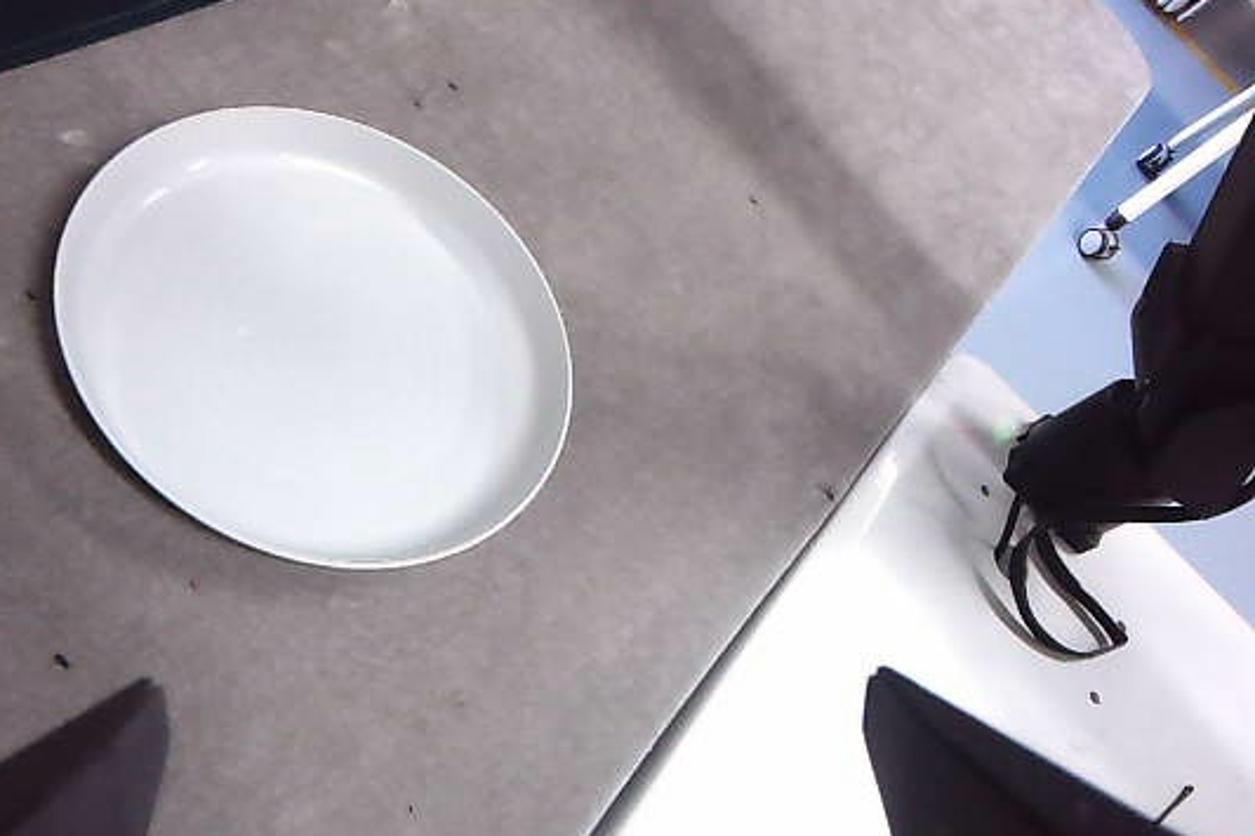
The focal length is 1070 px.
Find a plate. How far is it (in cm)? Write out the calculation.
Location: (309, 333)
Edge pixels: (72, 217), (554, 458)
Size in the image = √((554 − 72)² + (458 − 217)²) = 539 px
Real size ≈ 18.7 cm
Distance from the camera = focal length × real size / size in the image = 1070 × 18.7 / 539 = 37.1 cm
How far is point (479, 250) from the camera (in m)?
0.439
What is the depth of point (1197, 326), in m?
0.443
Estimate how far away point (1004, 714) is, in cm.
47.6
